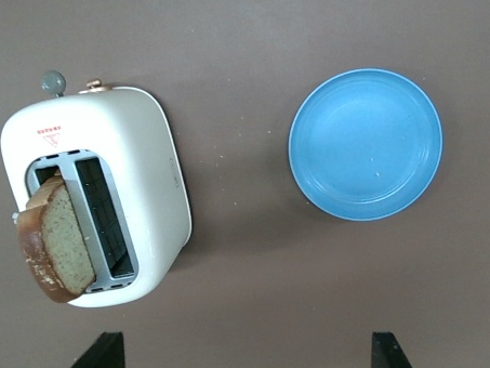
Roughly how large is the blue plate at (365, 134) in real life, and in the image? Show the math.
Real size ≈ 19.7 cm
Edges: (289, 144), (441, 144)
Size in pixels = 441 - 289 = 152 px
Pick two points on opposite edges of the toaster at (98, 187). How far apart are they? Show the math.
Real size ≈ 21.7 cm
Edges: (71, 95), (132, 300)
Size in pixels = √((132 - 71)² + (300 - 95)²) = 214 px
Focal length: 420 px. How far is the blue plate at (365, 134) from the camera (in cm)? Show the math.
Distance from the camera = focal length × real size / size in pixels = 420 × 19.7 / 152 = 54.4 cm
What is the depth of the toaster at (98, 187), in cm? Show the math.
Distance from the camera = focal length × real size / size in pixels = 420 × 21.7 / 214 = 42.6 cm
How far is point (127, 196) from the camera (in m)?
0.415
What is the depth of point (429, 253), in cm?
60.0
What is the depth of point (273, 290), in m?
0.617
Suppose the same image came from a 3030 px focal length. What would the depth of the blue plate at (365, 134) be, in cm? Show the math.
Distance from the camera = focal length × real size / size in pixels = 3030 × 19.7 / 152 = 392.7 cm
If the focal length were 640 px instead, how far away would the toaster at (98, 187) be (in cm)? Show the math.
Distance from the camera = focal length × real size / size in pixels = 640 × 21.7 / 214 = 64.9 cm
